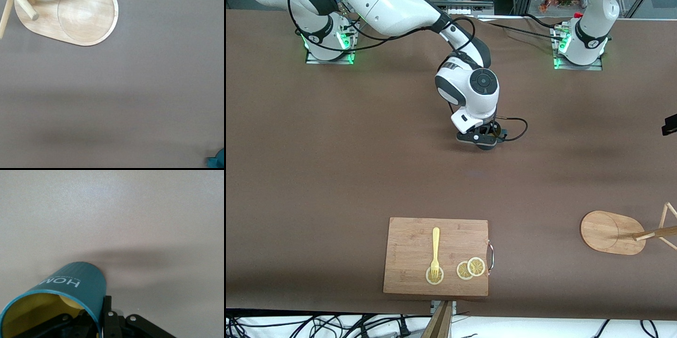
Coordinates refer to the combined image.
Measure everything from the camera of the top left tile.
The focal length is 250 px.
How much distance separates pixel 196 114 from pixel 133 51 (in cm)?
21.6

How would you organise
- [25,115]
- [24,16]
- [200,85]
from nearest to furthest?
[24,16], [25,115], [200,85]

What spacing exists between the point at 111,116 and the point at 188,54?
0.726ft

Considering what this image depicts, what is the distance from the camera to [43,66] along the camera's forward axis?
0.55m

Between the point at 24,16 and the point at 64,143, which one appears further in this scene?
the point at 64,143

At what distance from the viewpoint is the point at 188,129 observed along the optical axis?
61.1cm

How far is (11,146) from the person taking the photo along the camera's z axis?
0.56 meters

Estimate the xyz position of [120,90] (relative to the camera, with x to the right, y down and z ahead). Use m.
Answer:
(0.018, 0.016, 0.576)

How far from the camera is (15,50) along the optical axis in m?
0.53

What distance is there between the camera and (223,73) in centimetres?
60.0

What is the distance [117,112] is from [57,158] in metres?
0.19

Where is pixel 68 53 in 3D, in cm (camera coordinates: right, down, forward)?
(-9.7, -6.8, 54.9)

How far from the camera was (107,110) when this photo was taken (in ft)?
1.90

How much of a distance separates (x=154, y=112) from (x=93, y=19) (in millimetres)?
253

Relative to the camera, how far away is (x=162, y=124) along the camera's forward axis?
60.1 centimetres

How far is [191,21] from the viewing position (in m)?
0.57

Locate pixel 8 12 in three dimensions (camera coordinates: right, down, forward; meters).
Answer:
(-0.163, -0.113, 0.383)

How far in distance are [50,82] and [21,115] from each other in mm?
106

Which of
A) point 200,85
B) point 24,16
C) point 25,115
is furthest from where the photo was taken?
point 200,85

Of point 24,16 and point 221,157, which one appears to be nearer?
point 24,16

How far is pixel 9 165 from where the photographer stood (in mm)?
570

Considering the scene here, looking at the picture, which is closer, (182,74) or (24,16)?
(24,16)

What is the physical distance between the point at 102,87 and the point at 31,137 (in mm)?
210
